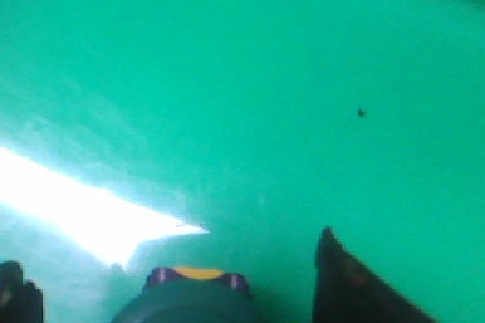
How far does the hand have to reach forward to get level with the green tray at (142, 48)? 10.9 centimetres.
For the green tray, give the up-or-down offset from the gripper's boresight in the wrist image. Up by 2.4 centimetres.
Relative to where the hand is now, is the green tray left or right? Left.
